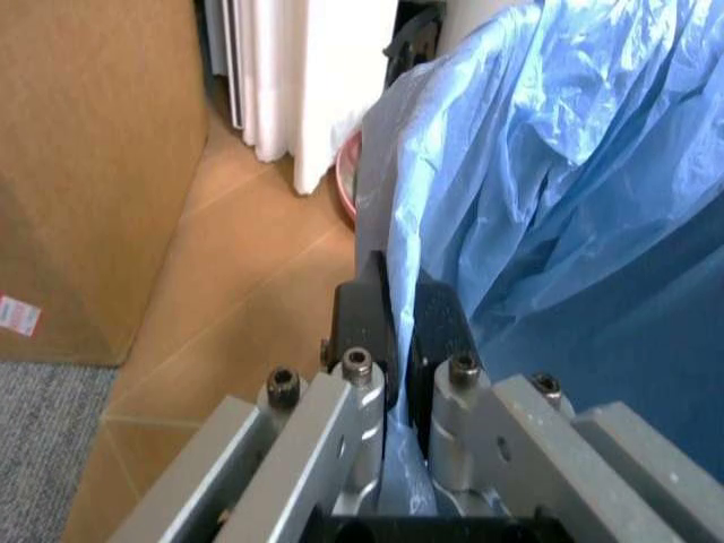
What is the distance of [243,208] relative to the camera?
1.786 ft

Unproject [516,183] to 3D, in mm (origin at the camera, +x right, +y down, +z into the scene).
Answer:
(74, -32, 173)

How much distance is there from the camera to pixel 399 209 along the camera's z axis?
103 millimetres

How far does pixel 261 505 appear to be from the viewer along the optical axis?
61 millimetres

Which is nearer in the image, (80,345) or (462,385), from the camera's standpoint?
(462,385)

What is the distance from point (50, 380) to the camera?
392mm

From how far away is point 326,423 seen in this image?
7.3 cm

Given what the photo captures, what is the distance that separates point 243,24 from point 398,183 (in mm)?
474

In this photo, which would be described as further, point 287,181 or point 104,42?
point 287,181

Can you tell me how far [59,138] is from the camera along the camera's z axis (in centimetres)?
28.0

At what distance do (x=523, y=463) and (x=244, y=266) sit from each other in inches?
18.48

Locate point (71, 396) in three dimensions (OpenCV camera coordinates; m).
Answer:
(-0.305, 0.097, 0.390)

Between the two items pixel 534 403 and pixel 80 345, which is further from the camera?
pixel 80 345

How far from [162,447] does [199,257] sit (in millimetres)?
188

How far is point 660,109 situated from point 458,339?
135 mm

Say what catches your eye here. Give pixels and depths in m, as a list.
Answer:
- crinkly light blue bag [544,194]: 0.174 m

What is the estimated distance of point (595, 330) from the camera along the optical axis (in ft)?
0.78

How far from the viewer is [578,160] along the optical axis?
0.16 meters
